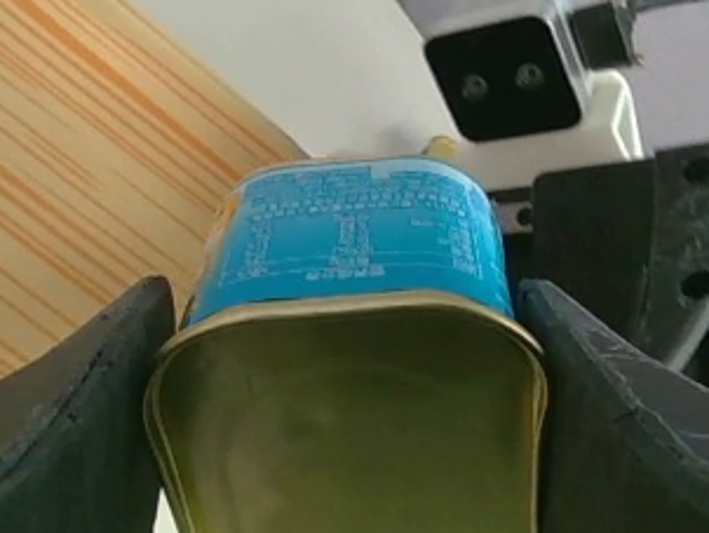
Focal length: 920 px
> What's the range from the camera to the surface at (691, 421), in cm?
8.8 centimetres
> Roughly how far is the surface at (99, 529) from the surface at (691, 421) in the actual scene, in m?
0.065 metres
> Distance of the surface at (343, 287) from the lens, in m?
0.123 metres
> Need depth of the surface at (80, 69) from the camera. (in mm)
278 millimetres
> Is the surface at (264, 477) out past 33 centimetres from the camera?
Nope
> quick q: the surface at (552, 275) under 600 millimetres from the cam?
Yep
